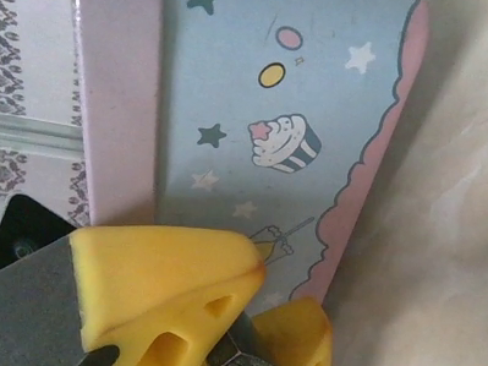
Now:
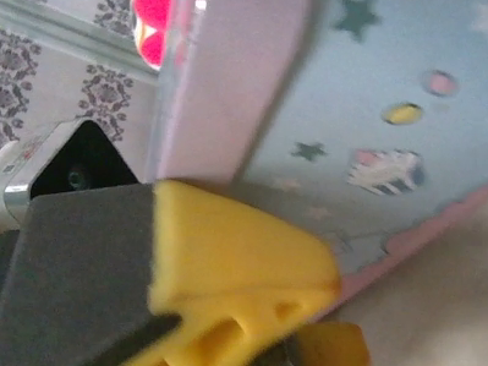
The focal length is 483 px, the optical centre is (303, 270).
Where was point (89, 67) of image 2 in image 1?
[74, 165]
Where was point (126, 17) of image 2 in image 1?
hidden
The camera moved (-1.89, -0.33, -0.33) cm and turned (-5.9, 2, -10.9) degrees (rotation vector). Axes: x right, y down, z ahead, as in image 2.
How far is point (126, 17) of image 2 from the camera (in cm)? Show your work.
In image 1: hidden, so can't triangulate
Estimated depth ~ 69.3 cm
